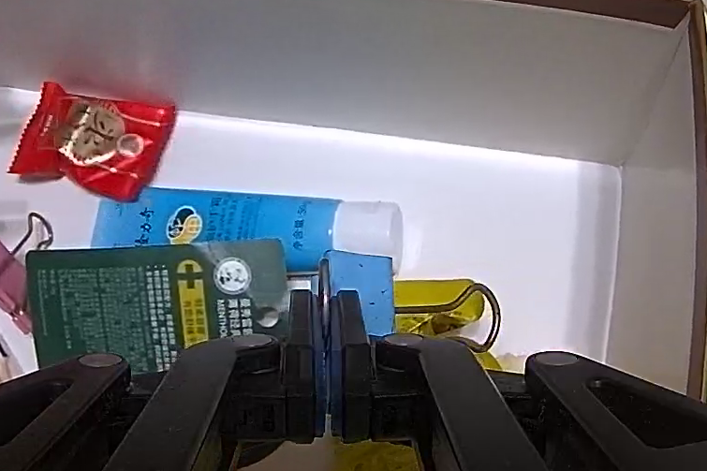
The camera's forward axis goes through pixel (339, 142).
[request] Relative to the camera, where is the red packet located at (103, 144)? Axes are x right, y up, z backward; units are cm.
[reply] (-10.3, -0.2, -31.5)
